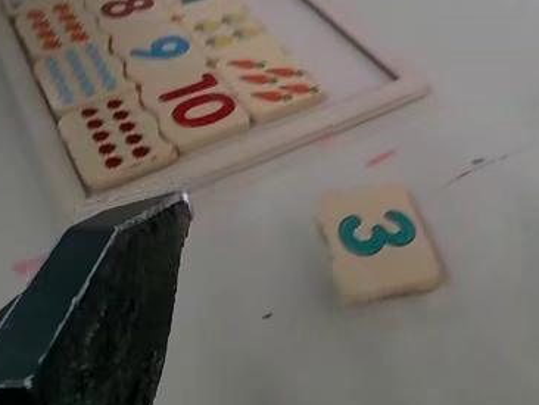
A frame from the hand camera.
Would the tile @ (383,256) be in the half of this photo touching the neighbouring image if the neighbour went on the left? no
Which side should I shove the tile @ (383,256) from, left or right, so it slides out of the frame across the closer side edge? left
